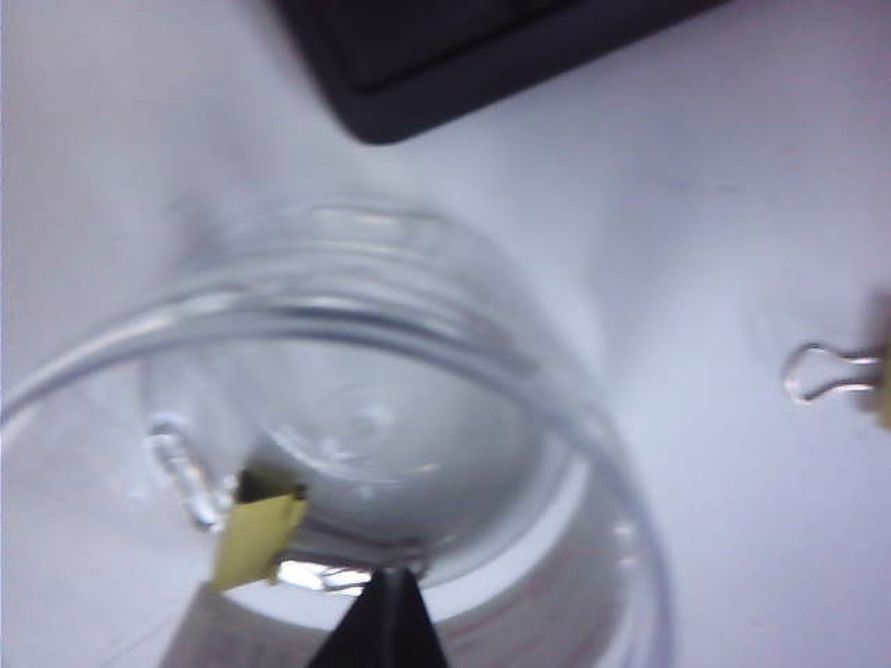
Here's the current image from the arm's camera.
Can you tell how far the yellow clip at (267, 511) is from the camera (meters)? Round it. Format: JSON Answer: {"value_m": 0.13}
